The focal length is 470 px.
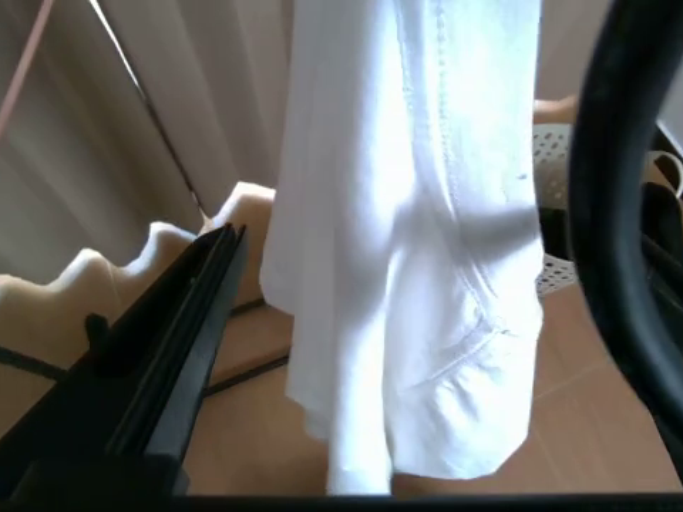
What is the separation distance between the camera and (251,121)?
1060 mm

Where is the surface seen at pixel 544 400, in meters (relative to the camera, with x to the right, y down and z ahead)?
(0.517, 0.368, 1.138)

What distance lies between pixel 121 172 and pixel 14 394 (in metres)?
0.589

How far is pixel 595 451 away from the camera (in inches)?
42.65

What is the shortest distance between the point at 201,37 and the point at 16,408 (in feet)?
3.095

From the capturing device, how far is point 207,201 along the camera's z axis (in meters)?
1.220

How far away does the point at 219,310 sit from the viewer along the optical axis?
19.4 centimetres

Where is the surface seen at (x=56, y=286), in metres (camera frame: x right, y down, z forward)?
(-0.720, 0.077, 1.236)

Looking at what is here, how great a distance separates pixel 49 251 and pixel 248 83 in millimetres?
648

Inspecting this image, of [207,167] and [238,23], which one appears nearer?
[238,23]

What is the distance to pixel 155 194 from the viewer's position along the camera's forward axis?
1.128 m

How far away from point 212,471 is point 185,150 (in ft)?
2.356

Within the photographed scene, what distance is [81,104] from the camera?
87.4cm

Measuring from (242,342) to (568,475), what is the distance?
2.817 feet

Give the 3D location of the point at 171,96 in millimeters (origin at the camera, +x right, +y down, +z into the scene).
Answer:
(-320, -305, 909)

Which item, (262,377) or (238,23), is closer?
(238,23)

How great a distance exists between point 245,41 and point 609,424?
1210 millimetres

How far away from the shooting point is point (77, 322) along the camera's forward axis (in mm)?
1200

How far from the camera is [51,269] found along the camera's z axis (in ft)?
4.010

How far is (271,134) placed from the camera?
1.106 meters

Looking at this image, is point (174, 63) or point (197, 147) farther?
point (197, 147)
